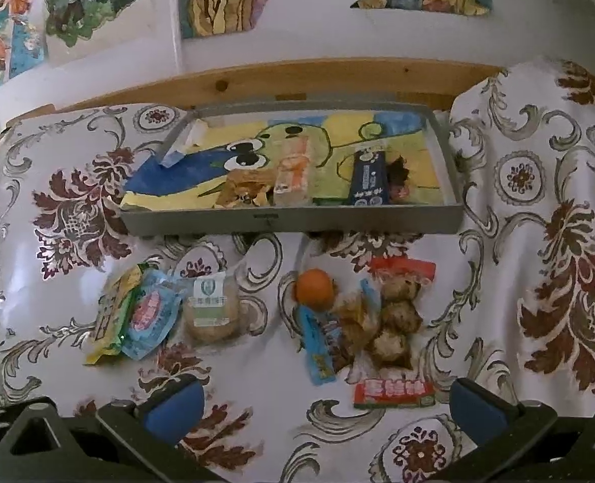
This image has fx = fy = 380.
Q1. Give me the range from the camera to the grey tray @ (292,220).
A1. Around 36.2 centimetres.

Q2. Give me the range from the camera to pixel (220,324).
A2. Around 30.8 centimetres.

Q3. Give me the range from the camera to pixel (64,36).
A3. Around 59.0 centimetres.

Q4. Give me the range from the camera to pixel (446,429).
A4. Around 20.3 centimetres.

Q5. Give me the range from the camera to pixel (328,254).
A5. Around 36.3 centimetres.

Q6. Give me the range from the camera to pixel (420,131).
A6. Around 50.3 centimetres.

